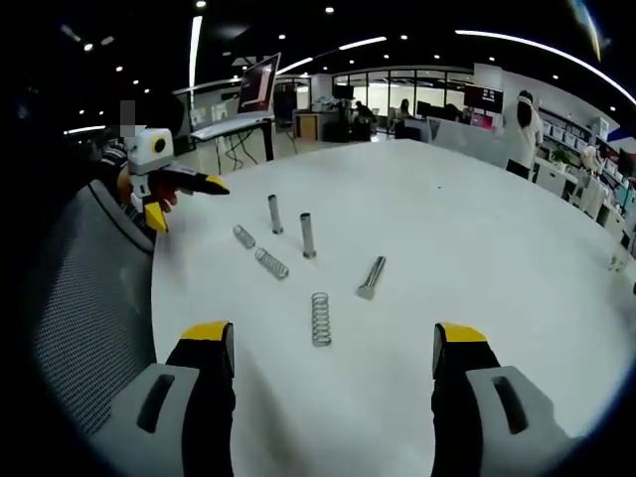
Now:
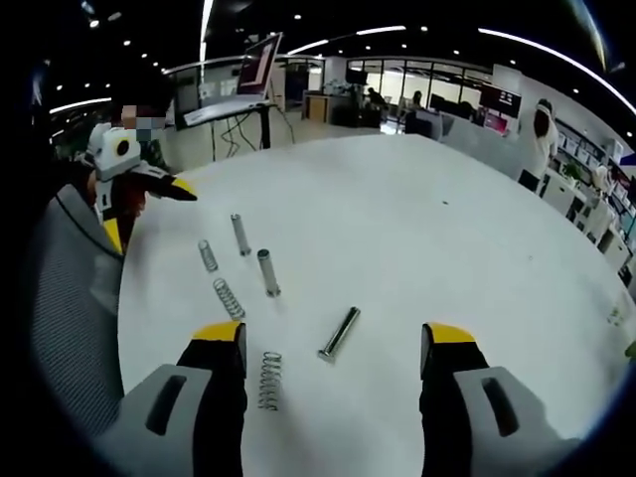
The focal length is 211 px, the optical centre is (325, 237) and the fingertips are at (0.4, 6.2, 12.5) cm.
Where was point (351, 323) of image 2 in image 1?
[381, 267]
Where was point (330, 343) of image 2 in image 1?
[368, 280]
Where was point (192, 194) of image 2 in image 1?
[225, 188]
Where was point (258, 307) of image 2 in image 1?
[299, 266]
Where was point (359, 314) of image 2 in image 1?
[385, 261]
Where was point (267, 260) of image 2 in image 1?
[308, 222]
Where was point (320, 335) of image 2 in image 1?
[356, 279]
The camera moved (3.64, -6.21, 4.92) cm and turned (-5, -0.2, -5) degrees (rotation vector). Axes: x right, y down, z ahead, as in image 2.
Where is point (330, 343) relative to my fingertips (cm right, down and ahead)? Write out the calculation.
Match in image 1: (368, 280)
Lens distortion: too large to triangulate
Depth ≈ 17.0 cm
Right of the camera ≈ 0.5 cm
Down from the camera ≈ 9.4 cm
From the fingertips = (right, down, depth) − fingertips = (0.5, 9.4, 17.0) − (0.4, 6.2, 12.5) = (0.1, 3.2, 4.5) cm
Between the fingers? no
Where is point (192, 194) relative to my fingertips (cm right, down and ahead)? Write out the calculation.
Match in image 1: (225, 188)
Lens distortion: too large to triangulate
Depth ≈ 25.5 cm
Right of the camera ≈ -19.0 cm
Down from the camera ≈ -6.2 cm
From the fingertips = (right, down, depth) − fingertips = (-19.0, -6.2, 25.5) − (0.4, 6.2, 12.5) = (-19.4, -12.4, 13.0) cm
Between the fingers? no
